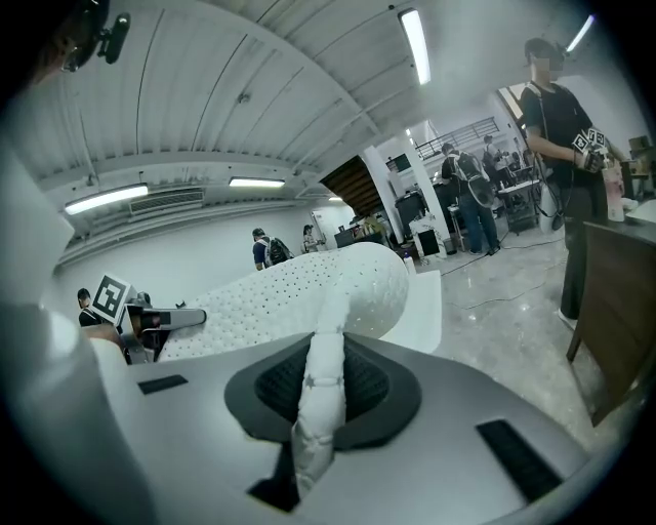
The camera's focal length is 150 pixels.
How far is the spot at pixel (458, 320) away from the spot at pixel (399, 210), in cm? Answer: Approximately 259.7 cm.
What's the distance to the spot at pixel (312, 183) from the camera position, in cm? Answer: The camera is 372.7 cm from the spot at pixel (312, 183).
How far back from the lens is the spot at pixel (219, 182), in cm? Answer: 226.5 cm from the camera.
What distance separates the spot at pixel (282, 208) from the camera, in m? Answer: 4.408 m from the camera.
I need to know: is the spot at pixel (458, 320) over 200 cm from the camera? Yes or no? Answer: no
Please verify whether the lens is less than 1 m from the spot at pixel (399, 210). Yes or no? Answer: no
